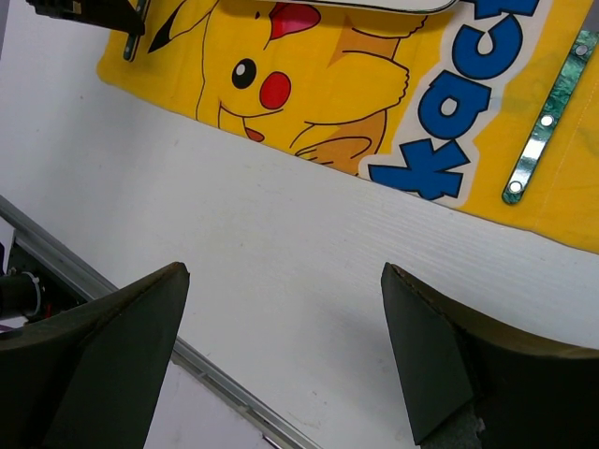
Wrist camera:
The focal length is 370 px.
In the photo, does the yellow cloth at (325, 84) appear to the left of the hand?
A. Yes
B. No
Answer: B
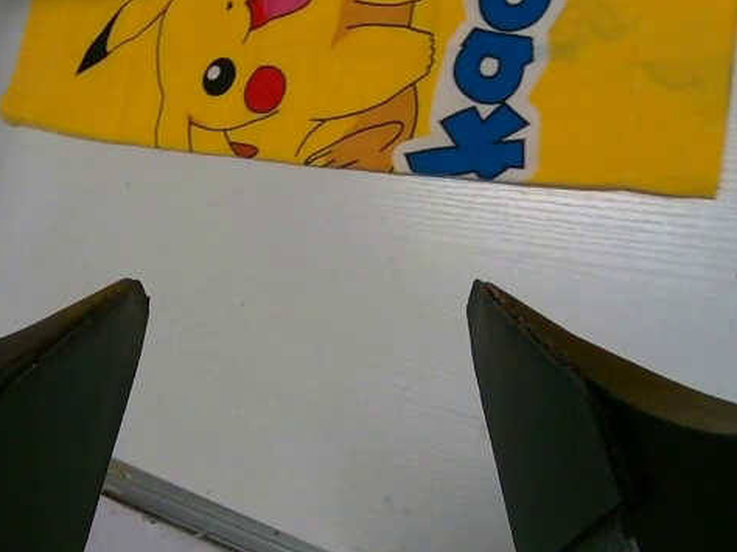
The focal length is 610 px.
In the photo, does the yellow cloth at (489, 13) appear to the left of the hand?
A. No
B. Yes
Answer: A
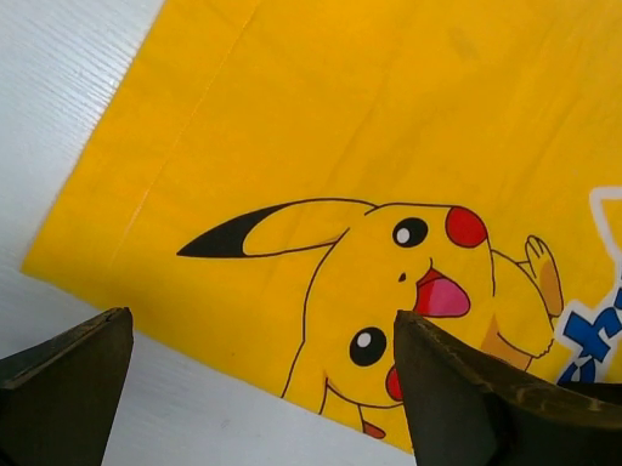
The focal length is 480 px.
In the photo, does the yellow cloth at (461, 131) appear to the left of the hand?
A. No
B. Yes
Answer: A
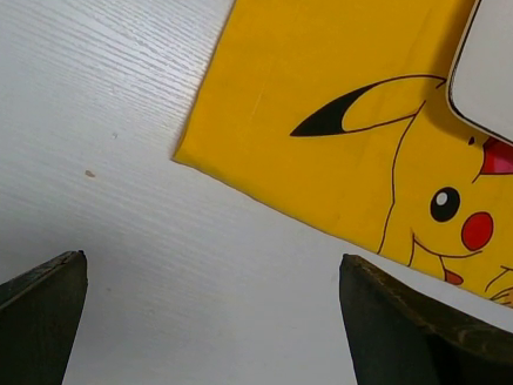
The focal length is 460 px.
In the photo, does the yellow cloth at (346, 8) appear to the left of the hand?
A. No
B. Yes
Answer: A
